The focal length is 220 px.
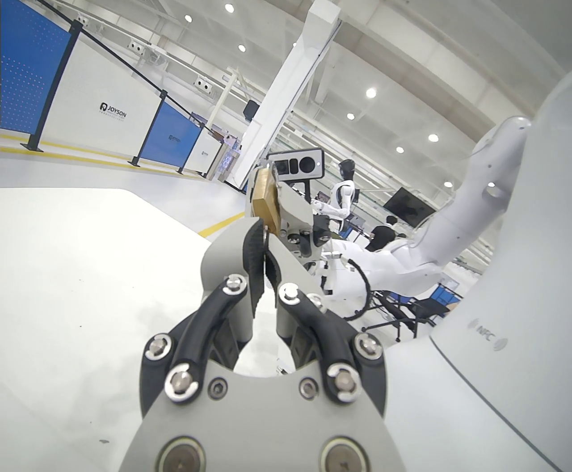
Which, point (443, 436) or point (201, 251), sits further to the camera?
point (201, 251)

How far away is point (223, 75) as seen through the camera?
6304 mm

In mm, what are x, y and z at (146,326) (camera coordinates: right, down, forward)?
(-179, 128, 302)

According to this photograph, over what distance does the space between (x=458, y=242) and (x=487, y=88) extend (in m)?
6.60

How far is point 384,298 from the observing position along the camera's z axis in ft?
8.76

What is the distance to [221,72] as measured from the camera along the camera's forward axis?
631.6 centimetres

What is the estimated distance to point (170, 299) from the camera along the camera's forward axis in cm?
37.6

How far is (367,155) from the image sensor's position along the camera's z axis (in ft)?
21.92

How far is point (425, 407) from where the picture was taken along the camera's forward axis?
26.0 cm

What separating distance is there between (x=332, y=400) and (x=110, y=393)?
0.26 meters

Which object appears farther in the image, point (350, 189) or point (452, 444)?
point (350, 189)

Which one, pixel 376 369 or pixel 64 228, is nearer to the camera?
pixel 376 369

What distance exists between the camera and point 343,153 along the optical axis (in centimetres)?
668.0

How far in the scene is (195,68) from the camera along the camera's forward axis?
6247 millimetres

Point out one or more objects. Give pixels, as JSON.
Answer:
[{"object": "lock", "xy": [263, 199]}, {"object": "key", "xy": [263, 232]}]

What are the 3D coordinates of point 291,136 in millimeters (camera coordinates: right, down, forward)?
(668, -3285, 6836)

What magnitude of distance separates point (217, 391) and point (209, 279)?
0.05 m

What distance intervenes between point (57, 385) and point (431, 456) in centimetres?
42.3
